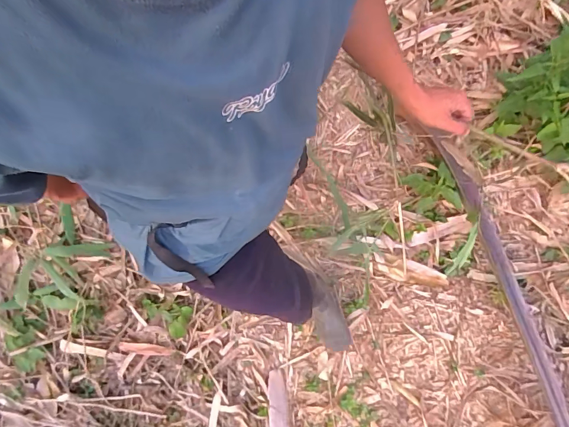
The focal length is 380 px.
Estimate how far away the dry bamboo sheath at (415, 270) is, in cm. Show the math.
Edges: (373, 262), (449, 283)
Real size ≈ 28.5 cm
Size in pixels = √((449 − 373)² + (283 − 262)²) = 79 px
Depth = focal length × real size / size in pixels = 380 × 28.5 / 79 = 137.1 cm
